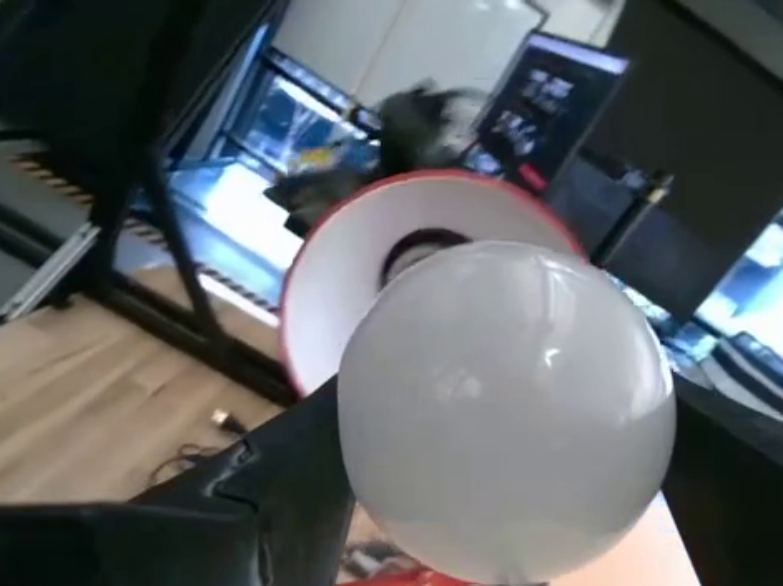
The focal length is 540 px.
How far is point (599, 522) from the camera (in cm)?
8.1
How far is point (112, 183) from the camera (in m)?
0.713
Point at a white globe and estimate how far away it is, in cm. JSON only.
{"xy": [507, 407], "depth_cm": 7.9}
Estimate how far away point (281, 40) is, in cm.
287.0
